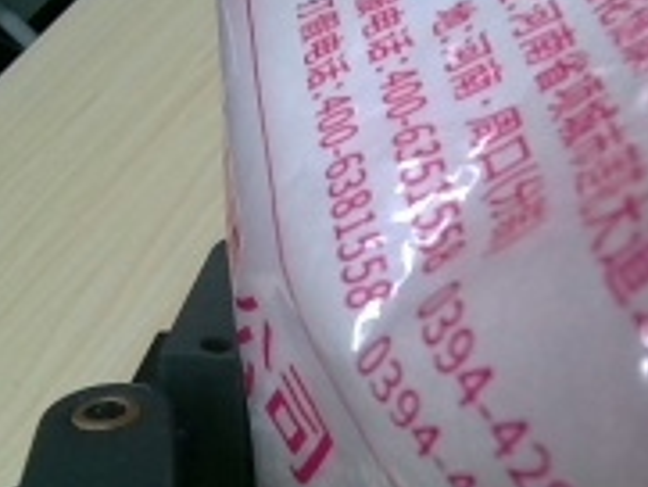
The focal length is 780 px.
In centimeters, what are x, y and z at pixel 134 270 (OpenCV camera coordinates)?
(-7.1, 1.1, 30.0)

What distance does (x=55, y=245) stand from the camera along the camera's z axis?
1.110 feet

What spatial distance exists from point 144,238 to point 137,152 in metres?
0.055

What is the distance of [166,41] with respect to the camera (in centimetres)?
39.4

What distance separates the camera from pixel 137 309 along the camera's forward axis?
28.6 centimetres

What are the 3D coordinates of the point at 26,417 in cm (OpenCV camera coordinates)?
(-10.6, 6.3, 28.3)

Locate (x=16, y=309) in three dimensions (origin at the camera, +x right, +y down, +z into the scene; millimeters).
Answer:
(-126, 28, 327)

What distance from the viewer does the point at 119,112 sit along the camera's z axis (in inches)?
14.85

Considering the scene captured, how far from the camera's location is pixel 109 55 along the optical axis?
419 mm

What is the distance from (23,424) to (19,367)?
0.094 feet

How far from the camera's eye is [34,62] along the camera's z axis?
0.467 meters

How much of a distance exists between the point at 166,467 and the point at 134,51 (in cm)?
36.0

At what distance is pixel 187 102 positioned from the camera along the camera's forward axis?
35.1 cm

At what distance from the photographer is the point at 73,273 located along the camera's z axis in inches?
12.61

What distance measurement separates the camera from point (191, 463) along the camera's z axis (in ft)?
0.276
